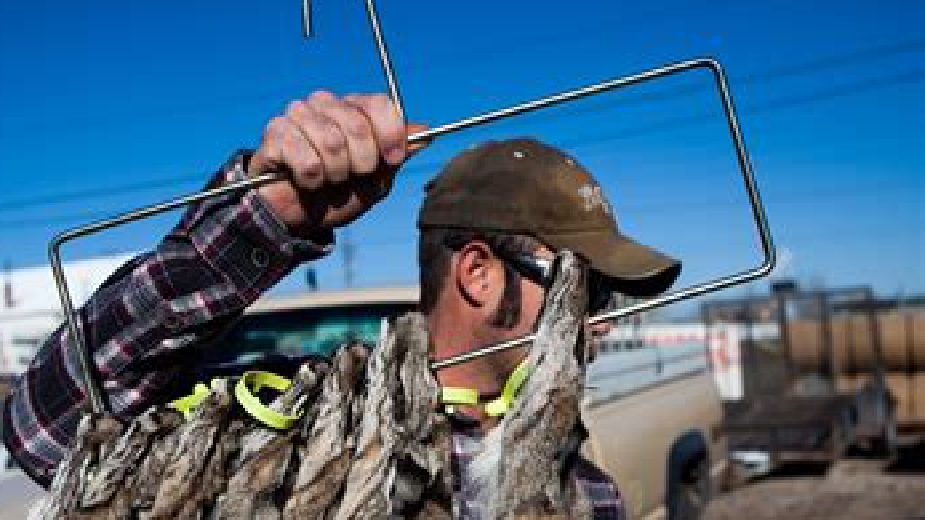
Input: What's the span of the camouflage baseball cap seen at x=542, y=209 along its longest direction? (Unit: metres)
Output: 0.239 metres.
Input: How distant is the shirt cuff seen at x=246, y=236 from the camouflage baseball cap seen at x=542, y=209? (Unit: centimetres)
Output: 30.3 centimetres.
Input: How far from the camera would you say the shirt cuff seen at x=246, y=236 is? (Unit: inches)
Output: 46.1 inches.
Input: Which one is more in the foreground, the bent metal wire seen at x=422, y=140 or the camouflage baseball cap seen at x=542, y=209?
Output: The bent metal wire.
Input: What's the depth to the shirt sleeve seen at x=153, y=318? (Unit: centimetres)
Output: 122.1 centimetres.
